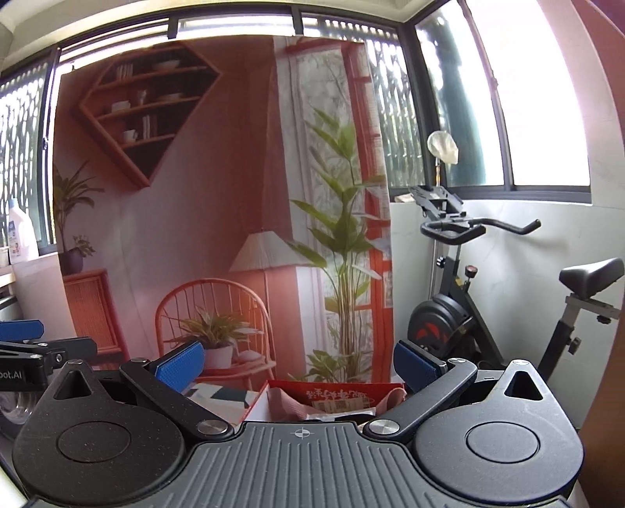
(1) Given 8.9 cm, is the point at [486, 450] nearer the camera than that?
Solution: yes
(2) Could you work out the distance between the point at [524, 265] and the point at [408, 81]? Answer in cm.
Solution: 138.5 cm
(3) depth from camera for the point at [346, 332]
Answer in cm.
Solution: 109.6 cm
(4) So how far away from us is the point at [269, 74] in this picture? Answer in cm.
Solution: 85.0 cm
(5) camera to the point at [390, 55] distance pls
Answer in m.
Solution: 1.481 m
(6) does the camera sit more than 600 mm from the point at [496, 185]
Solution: yes
